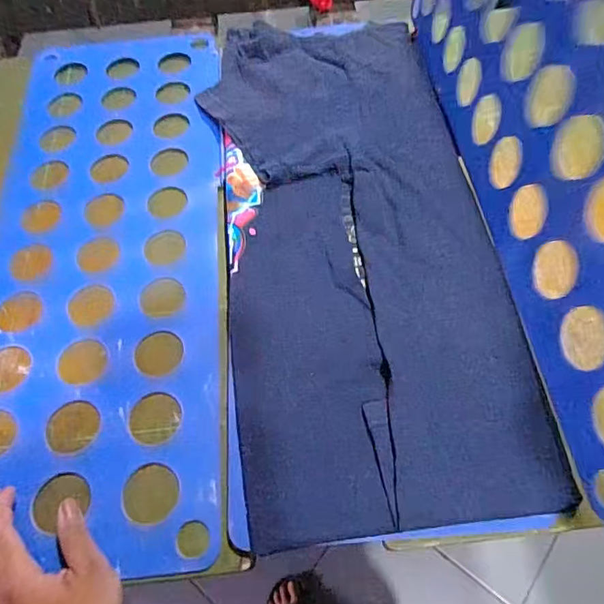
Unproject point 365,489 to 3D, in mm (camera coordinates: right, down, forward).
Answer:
(44, 128, 337)

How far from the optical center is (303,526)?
334 mm

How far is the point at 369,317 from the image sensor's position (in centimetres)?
39.1

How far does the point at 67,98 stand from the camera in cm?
55.6

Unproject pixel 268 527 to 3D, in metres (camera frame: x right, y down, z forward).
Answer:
(-0.023, 0.152, 0.333)

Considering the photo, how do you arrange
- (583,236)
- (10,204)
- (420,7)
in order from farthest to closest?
(420,7), (10,204), (583,236)

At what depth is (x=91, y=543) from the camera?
0.319 m

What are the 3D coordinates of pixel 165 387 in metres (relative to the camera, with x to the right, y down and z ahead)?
(-0.108, 0.068, 0.391)

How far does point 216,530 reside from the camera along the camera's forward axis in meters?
0.336

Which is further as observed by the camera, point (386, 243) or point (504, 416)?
point (386, 243)

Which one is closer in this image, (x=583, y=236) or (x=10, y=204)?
(x=583, y=236)

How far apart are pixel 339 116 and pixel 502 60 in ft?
0.536

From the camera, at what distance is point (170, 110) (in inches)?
21.15

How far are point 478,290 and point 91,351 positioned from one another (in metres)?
0.318

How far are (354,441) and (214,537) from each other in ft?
0.377

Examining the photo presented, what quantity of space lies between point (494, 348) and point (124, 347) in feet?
0.965

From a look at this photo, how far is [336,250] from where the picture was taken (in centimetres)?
42.8

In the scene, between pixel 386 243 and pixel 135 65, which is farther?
pixel 135 65

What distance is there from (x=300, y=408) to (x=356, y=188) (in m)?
0.212

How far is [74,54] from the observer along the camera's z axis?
596mm

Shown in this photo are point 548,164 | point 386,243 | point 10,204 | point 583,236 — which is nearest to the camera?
point 583,236

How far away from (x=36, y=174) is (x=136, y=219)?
12.2 cm

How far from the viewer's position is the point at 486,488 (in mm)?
338
